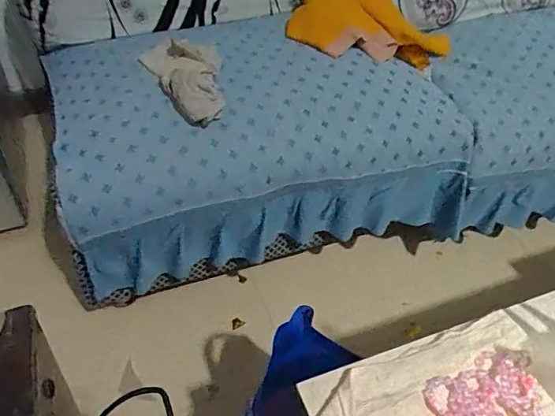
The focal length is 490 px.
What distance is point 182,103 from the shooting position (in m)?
1.014

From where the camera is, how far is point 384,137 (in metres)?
1.069

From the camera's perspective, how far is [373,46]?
1.212 m

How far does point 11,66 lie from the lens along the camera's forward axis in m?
1.838

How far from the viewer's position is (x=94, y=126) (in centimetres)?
101.1

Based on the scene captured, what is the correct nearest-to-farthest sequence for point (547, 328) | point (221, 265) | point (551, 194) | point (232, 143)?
point (547, 328), point (232, 143), point (221, 265), point (551, 194)

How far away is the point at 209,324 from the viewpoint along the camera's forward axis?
1230 mm

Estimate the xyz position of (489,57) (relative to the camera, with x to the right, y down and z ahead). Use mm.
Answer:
(562, -397, 1289)

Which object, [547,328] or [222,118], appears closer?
[547,328]

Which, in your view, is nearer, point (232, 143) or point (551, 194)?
point (232, 143)

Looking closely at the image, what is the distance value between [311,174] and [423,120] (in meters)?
0.303

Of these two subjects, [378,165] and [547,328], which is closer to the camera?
[547,328]

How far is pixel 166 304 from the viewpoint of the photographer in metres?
1.269

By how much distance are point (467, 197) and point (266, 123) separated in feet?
1.762

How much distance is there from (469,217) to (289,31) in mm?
669

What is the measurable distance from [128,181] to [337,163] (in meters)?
0.437

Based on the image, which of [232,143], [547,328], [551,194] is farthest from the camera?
[551,194]

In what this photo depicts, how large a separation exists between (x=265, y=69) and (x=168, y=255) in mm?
529

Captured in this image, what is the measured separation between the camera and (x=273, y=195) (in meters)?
1.023

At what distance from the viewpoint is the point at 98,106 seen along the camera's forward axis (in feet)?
3.457

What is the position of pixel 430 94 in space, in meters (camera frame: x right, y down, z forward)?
(0.372, -0.274, 1.181)

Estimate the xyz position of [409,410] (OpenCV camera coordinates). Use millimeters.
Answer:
(145, 222, 535)

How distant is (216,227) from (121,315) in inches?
16.89
